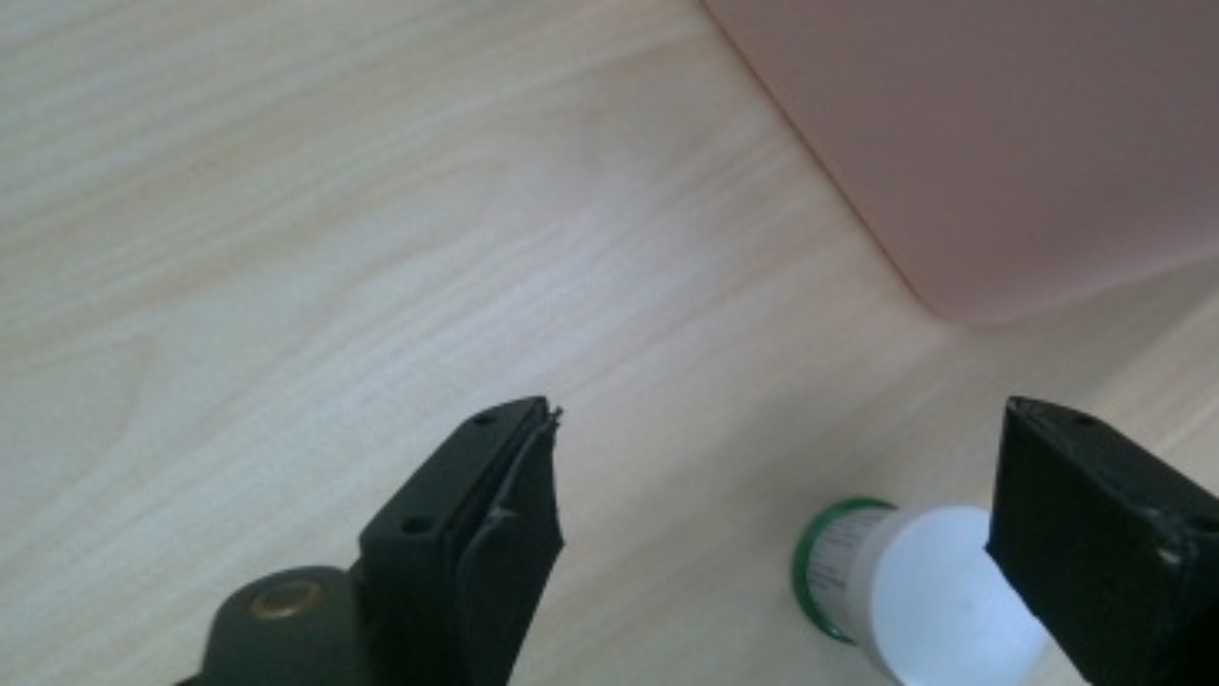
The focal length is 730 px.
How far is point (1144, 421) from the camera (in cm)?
22.1
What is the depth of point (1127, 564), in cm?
7.4
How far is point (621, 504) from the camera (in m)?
0.188
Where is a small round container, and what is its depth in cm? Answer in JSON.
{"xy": [904, 591], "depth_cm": 14.3}
